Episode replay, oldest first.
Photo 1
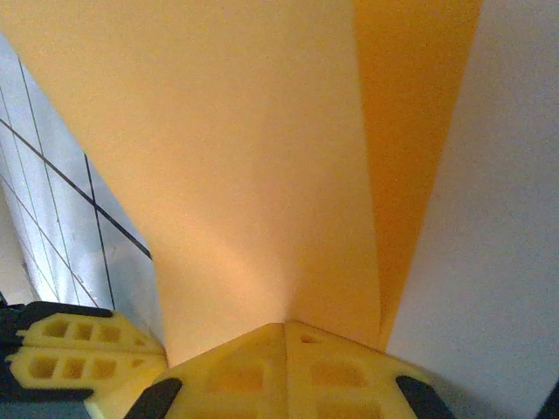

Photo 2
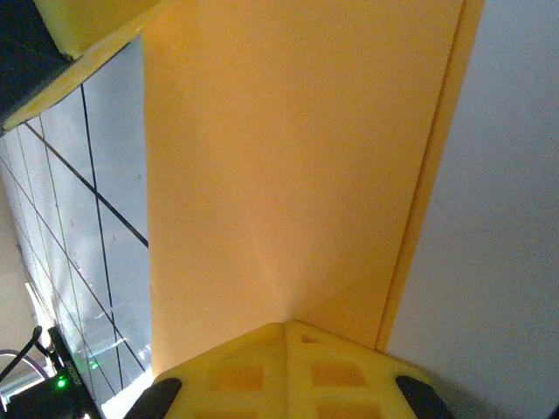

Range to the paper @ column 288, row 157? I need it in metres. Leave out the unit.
0.077

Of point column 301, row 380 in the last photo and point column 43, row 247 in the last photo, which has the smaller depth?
point column 301, row 380 in the last photo

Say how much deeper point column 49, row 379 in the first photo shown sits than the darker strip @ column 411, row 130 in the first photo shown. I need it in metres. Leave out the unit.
0.088

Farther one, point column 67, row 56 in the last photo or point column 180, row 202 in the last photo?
point column 180, row 202 in the last photo

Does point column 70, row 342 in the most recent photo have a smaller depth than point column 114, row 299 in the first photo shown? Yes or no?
No

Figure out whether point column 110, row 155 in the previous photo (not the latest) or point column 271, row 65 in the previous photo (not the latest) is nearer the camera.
point column 271, row 65 in the previous photo (not the latest)

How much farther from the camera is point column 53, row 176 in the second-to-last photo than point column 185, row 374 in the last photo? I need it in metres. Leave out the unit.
0.177

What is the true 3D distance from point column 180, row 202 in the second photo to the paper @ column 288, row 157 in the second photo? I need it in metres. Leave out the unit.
0.055

